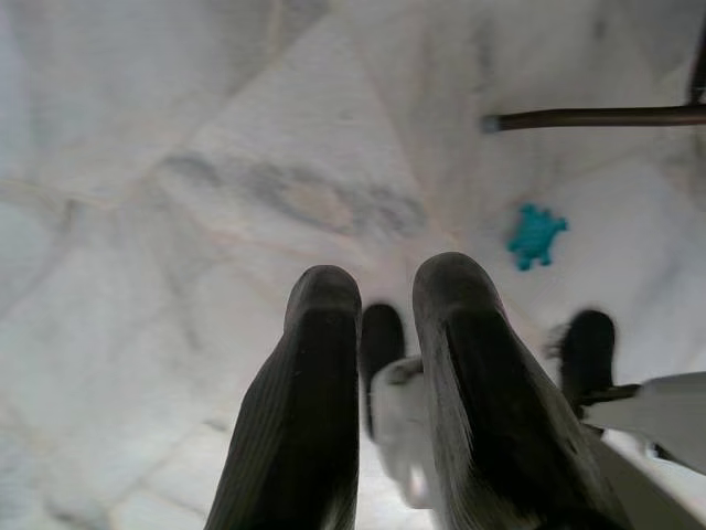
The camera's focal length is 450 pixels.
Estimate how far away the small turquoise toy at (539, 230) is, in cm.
64.7
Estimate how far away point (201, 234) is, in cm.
65.3
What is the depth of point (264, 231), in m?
0.652
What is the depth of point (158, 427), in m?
0.653
